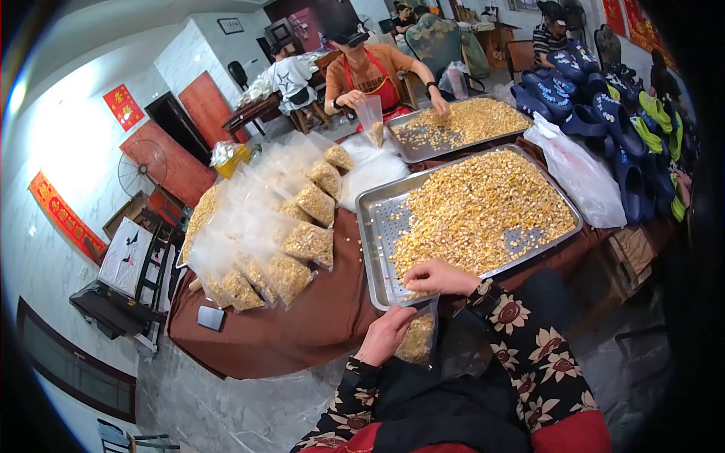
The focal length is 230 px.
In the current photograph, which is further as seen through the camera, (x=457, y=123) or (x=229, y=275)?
(x=457, y=123)

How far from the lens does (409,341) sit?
47.1 centimetres

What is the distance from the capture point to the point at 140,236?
2.07 meters

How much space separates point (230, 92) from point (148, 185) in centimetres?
278.2

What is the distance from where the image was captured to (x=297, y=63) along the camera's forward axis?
93.35 inches

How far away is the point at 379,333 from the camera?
361mm

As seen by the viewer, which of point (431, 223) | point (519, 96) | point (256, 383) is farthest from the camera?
point (256, 383)

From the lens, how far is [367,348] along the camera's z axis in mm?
355

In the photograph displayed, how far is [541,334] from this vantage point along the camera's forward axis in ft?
0.78

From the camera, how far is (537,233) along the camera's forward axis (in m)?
0.47

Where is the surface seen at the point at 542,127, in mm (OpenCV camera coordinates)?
(732, -343, 632)

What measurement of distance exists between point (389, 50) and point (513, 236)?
1038 millimetres

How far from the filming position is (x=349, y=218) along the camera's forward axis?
2.490 ft

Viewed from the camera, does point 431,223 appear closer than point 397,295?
No

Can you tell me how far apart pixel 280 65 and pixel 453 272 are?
2.99 metres

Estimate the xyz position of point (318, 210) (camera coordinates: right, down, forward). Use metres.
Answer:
(-0.109, -0.018, 0.725)

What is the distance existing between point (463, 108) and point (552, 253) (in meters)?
0.78

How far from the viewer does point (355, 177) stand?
0.87 meters

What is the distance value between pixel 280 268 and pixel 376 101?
72.7 centimetres

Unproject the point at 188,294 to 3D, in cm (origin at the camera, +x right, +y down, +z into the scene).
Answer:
(-73.9, 35.3, 80.4)

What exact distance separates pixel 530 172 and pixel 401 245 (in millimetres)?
433

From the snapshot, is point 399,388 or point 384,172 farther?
point 384,172

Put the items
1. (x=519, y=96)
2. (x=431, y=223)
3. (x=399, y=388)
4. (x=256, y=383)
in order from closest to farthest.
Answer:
(x=399, y=388), (x=431, y=223), (x=519, y=96), (x=256, y=383)
